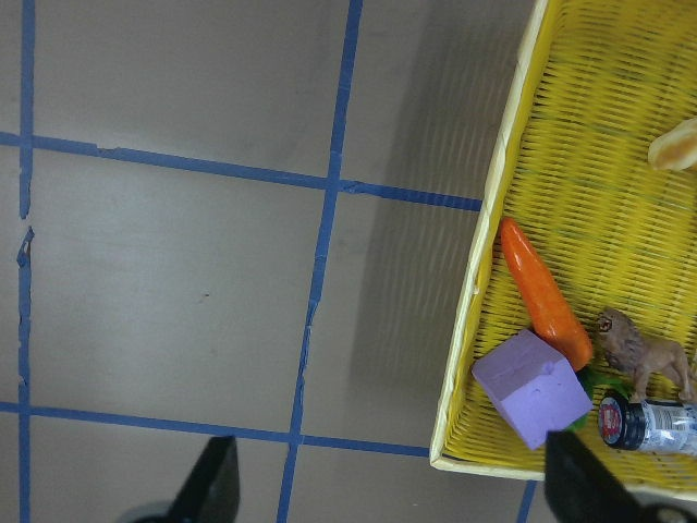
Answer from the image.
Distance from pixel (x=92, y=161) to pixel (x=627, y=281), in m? around 0.462 meters
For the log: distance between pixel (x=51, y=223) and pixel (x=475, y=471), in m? around 0.398 meters
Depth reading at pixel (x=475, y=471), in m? around 0.400 meters
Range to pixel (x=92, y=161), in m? around 0.405 meters
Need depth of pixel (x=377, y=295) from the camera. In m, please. around 0.441 meters
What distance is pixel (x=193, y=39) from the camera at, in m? around 0.385 meters
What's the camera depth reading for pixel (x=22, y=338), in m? around 0.440 meters
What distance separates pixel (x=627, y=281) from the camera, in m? around 0.442 meters
